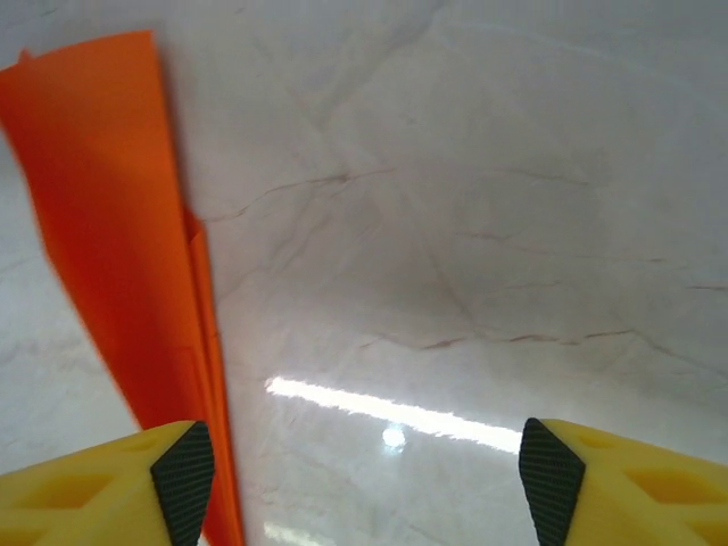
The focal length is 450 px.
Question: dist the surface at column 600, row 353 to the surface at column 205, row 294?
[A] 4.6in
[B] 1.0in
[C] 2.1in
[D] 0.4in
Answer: A

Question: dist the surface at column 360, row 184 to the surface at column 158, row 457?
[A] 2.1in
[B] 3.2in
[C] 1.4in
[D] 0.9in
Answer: B

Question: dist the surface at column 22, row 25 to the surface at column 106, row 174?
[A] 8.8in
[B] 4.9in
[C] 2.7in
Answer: C

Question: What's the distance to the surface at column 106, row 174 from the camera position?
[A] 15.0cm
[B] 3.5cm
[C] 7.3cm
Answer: A

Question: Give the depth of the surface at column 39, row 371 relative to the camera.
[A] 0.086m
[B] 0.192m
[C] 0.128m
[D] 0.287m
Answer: B

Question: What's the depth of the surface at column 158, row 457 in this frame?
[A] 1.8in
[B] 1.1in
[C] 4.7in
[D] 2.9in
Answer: D

